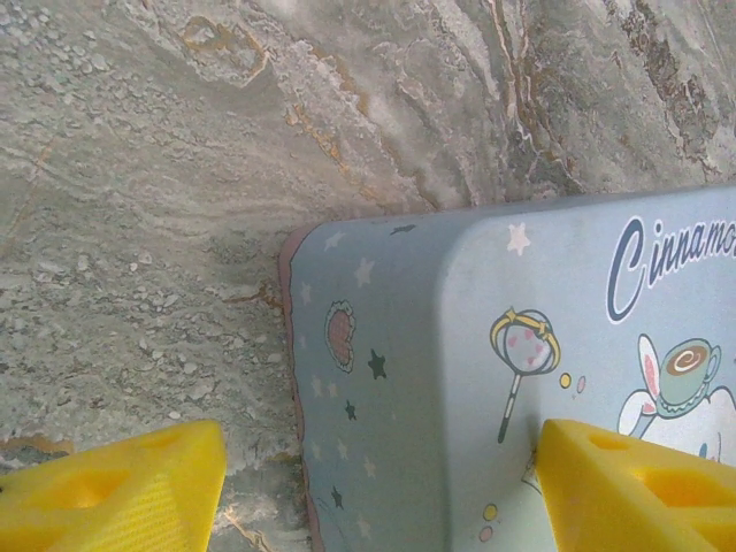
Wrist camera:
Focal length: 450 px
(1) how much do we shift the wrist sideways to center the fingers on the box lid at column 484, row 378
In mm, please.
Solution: 19 right
